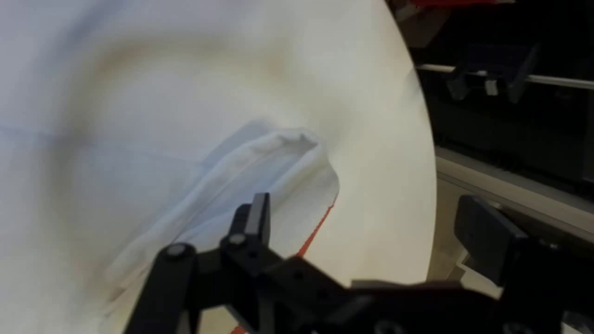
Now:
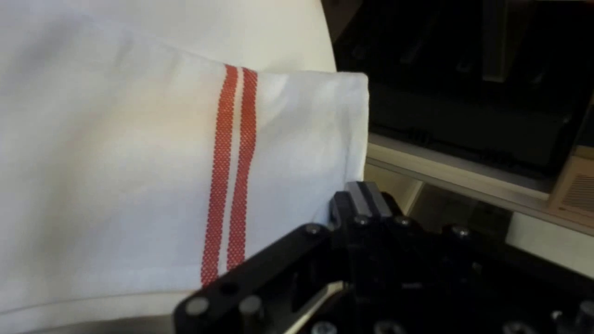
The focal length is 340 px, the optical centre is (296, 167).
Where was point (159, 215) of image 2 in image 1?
hidden
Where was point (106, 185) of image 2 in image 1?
hidden
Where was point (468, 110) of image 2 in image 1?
[566, 138]
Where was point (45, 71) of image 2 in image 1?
hidden
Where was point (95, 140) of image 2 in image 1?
hidden
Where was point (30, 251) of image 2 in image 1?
out of view
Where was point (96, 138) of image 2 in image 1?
hidden
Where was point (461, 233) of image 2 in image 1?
on the gripper
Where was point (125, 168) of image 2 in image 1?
hidden
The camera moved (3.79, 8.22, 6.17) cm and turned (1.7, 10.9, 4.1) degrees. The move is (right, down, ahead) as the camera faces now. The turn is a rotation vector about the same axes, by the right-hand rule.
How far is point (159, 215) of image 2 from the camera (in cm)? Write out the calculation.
In image 1: hidden, so can't triangulate
Estimated depth ≈ 16.7 cm
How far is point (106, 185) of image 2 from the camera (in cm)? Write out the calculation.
In image 1: hidden, so can't triangulate
Estimated depth ≈ 15.3 cm
